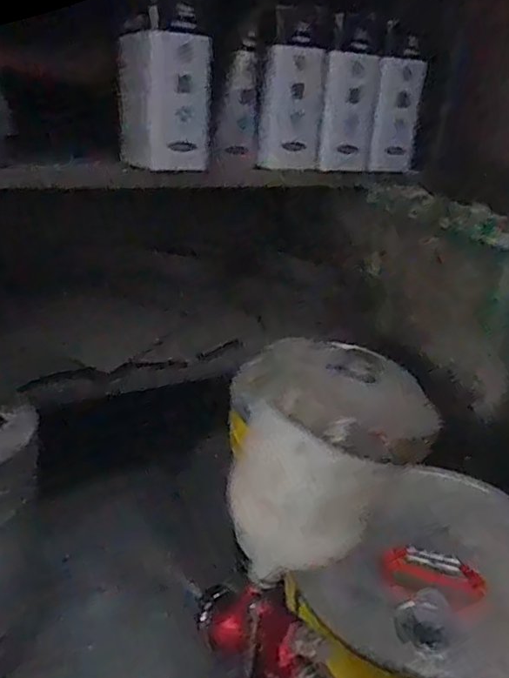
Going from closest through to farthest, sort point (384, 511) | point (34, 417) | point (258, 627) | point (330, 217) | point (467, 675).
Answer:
1. point (258, 627)
2. point (467, 675)
3. point (384, 511)
4. point (34, 417)
5. point (330, 217)

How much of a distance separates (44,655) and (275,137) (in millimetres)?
893

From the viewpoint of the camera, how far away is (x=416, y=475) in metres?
0.634

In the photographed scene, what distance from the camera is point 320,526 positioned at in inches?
12.34

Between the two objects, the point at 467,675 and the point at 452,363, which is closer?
the point at 467,675

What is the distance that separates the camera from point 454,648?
1.535 ft

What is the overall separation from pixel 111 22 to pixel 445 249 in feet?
2.002

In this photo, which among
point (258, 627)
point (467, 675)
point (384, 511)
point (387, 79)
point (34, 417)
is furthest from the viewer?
point (387, 79)

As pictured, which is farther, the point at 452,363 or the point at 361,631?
the point at 452,363

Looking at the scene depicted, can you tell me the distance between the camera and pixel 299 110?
40.29 inches

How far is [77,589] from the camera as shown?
2.857 feet

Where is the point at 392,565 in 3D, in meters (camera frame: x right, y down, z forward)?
(0.125, 0.204, 0.531)

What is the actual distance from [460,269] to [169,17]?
55.9cm

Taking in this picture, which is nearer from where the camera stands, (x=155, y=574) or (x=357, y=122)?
(x=155, y=574)

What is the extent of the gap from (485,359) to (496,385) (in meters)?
0.042

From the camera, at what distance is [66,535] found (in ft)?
2.907

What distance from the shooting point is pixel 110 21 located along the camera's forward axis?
889 mm

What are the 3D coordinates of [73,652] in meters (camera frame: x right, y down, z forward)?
(-0.258, 0.447, 0.836)

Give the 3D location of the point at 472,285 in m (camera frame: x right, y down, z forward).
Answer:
(0.306, -0.076, 0.828)

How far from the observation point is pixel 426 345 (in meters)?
0.949

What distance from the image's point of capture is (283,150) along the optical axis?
41.42 inches

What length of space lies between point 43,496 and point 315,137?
75.6 cm

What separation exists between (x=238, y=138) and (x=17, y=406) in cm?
58.1
